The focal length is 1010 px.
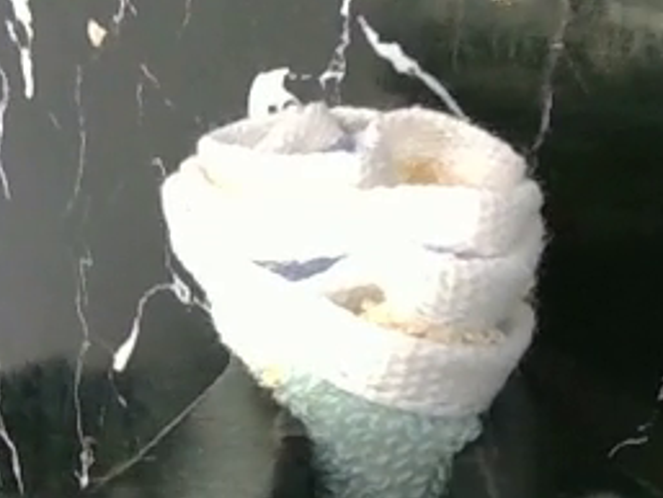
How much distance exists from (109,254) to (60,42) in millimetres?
49

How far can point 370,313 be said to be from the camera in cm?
9.9

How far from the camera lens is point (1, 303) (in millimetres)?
280

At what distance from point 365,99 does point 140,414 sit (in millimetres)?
110

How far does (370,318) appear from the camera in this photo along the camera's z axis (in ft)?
0.325

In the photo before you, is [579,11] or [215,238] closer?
[215,238]

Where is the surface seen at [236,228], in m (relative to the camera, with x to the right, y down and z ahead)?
(-0.010, -0.002, 0.108)

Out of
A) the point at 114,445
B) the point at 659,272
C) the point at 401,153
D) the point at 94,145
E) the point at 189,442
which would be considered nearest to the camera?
the point at 189,442

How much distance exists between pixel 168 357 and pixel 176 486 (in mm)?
146

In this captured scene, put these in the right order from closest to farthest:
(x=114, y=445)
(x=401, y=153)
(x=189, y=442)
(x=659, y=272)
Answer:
(x=189, y=442) → (x=401, y=153) → (x=659, y=272) → (x=114, y=445)

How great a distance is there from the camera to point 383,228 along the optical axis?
10.2 cm

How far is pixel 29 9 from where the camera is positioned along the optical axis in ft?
0.769

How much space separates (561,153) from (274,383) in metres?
0.060

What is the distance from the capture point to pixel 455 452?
91mm

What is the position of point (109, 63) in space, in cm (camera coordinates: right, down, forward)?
(-4.7, -4.0, 21.6)

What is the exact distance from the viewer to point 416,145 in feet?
0.380

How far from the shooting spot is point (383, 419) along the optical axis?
9.5 centimetres

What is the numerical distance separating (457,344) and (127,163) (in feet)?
0.449

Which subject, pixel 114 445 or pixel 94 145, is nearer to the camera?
pixel 94 145

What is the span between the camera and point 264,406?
0.102 metres

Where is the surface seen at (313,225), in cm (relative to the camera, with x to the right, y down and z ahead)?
(-0.2, -0.2, 10.5)

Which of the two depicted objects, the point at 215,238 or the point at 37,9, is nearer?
the point at 215,238

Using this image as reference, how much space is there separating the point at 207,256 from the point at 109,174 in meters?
0.122
